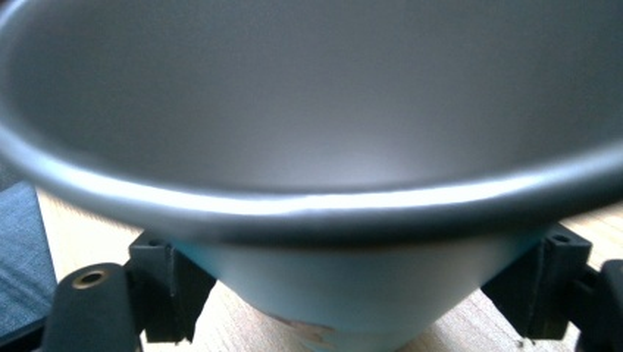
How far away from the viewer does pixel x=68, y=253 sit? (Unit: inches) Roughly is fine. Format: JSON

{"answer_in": 6}

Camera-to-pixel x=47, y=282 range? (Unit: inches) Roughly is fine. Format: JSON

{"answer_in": 10}

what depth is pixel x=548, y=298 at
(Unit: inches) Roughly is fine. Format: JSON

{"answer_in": 3}

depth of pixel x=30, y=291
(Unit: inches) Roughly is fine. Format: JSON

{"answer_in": 10}

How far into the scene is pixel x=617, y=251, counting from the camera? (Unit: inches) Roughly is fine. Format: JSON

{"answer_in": 5}

